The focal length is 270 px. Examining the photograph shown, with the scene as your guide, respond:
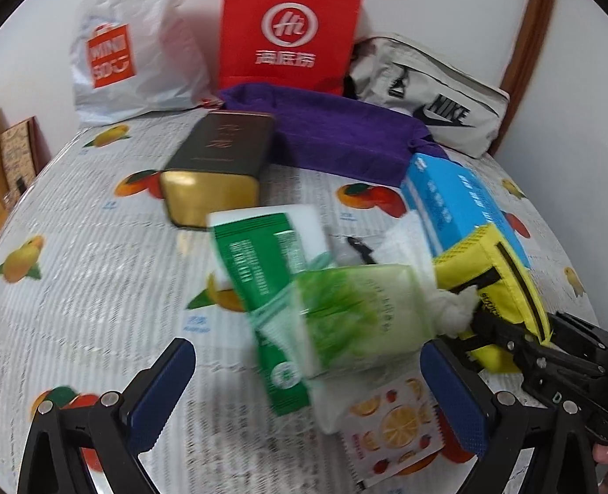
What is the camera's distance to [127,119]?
1.162 ft

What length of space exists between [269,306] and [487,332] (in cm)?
13.8

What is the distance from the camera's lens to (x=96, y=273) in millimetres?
174

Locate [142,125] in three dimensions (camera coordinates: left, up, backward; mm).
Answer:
(258, 198, -345)

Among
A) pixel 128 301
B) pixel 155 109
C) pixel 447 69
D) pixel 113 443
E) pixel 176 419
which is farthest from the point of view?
pixel 447 69

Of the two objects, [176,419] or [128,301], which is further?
[128,301]

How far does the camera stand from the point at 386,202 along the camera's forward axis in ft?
0.961

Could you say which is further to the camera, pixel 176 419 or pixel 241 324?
pixel 241 324

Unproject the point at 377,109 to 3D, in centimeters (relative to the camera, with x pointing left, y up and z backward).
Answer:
(-13.0, 25.0, -42.9)

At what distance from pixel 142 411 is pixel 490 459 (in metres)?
0.098

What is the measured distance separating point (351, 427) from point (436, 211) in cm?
19.7

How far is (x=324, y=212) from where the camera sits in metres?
0.262

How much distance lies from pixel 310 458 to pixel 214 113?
0.303 m

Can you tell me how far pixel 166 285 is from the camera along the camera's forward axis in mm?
181

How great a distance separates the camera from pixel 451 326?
138mm

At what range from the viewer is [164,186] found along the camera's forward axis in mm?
186

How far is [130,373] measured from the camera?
13.3 cm

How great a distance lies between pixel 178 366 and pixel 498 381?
9.27 inches

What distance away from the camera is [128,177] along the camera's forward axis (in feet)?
0.845

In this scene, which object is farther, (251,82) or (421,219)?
(251,82)

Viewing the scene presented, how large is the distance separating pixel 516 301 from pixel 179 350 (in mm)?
193

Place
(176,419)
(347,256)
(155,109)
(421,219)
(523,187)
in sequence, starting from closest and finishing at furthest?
(176,419) → (347,256) → (421,219) → (155,109) → (523,187)

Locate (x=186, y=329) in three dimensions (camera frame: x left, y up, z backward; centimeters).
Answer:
(7.9, -5.4, -16.1)
